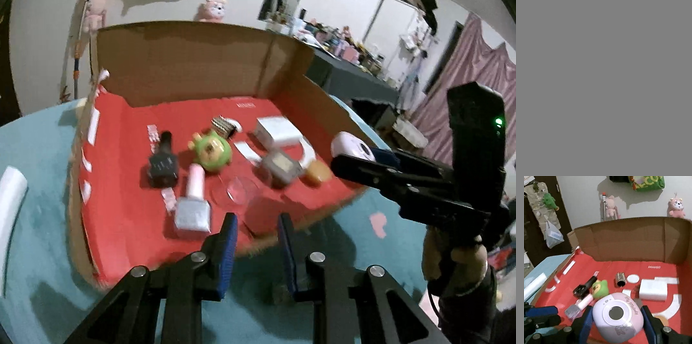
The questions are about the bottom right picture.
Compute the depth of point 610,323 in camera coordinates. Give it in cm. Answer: It's roughly 8.5 centimeters from the lens.
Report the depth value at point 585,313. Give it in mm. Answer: Around 96 millimeters.
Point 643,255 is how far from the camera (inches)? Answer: 12.6 inches, roughly.
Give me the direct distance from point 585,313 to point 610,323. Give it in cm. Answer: approx 2.6 centimeters
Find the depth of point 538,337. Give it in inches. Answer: Close to 2.2 inches.
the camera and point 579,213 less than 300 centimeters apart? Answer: yes
